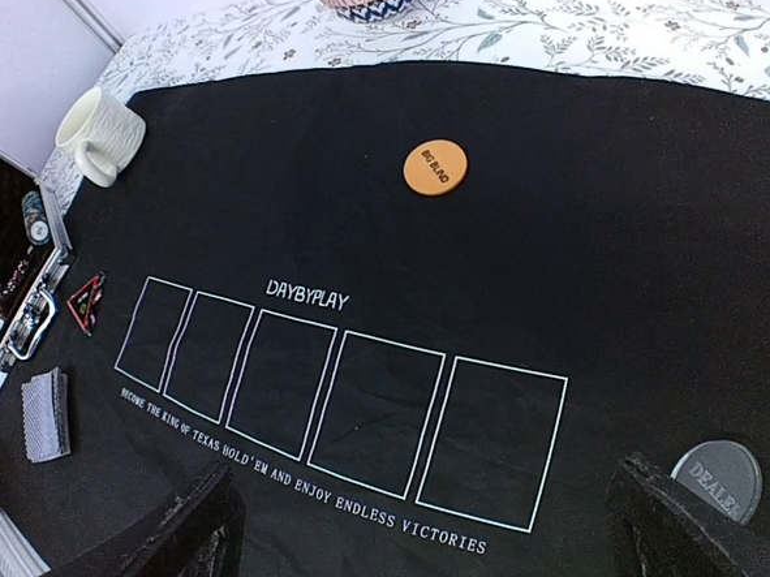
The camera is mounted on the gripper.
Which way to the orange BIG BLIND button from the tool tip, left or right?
right
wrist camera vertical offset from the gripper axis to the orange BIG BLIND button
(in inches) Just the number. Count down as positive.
-0.5
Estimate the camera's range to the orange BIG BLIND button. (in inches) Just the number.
12.9
